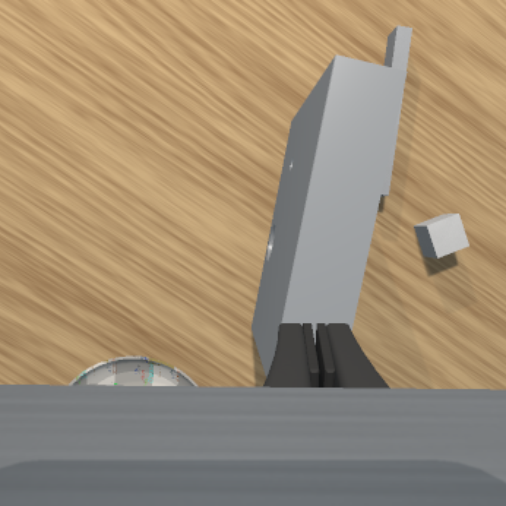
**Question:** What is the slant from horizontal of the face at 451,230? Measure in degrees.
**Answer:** 0

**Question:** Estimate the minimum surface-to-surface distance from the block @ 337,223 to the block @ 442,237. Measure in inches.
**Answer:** 3

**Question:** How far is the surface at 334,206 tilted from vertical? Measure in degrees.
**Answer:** 90

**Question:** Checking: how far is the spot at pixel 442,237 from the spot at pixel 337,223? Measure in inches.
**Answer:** 7

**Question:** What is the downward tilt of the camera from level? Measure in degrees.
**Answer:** 85

